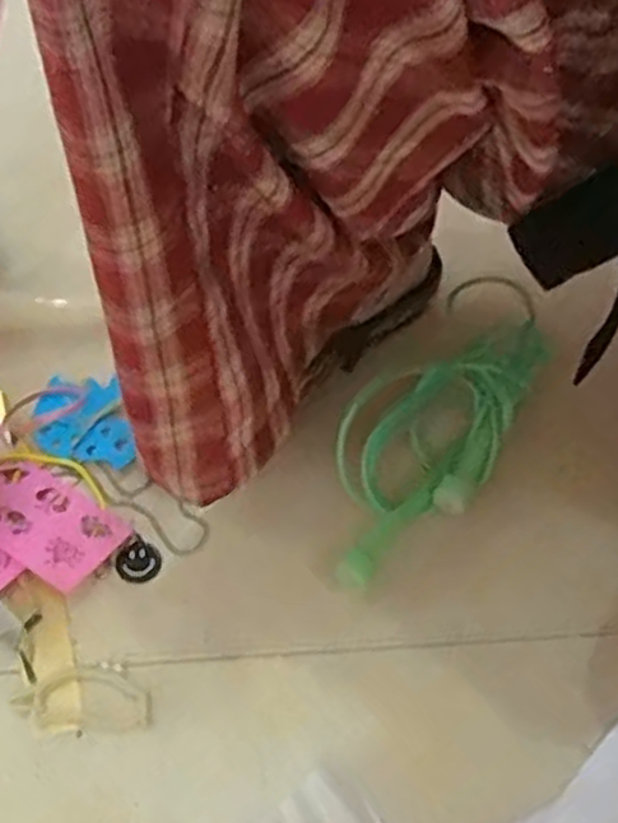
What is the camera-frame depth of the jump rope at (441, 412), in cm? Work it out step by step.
Opposite edges: (544, 341), (336, 568)
Real size parallel to the image plane ≈ 18.5 cm
Size in pixels = sqrt((544 - 336)^2 + (568 - 341)^2) = 308 px
Focal length ≈ 850 px
Distance = focal length * real size / size in pixels = 850 * 18.5 / 308 = 51.1 cm
